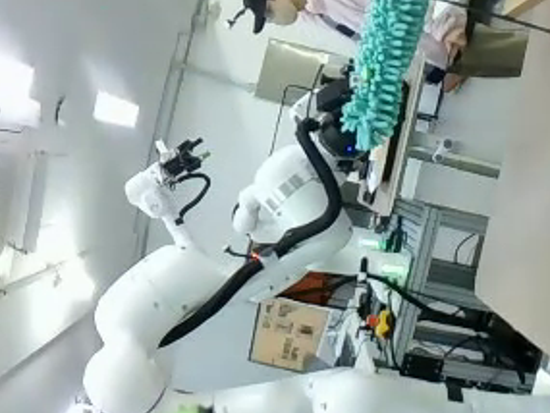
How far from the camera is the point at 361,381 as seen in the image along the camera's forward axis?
947 mm

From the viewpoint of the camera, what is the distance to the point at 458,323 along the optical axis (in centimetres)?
246.6

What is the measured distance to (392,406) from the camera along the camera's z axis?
3.062ft

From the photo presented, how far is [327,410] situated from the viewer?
0.947m
